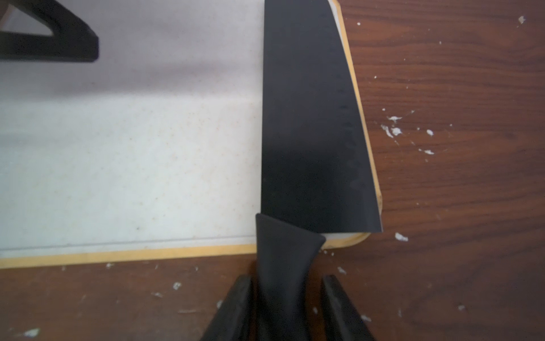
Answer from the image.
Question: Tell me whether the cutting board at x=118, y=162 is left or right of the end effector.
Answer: left

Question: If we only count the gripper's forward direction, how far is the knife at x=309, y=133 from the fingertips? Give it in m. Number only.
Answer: 0.06

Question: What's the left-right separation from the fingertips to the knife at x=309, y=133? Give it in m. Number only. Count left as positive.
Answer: -0.02

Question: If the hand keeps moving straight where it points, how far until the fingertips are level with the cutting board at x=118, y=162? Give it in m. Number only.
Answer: 0.05

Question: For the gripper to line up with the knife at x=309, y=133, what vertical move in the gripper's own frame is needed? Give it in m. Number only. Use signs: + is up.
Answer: +0.05

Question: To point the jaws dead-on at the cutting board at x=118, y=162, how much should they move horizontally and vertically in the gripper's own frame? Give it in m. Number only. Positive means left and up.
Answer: +0.10, +0.04

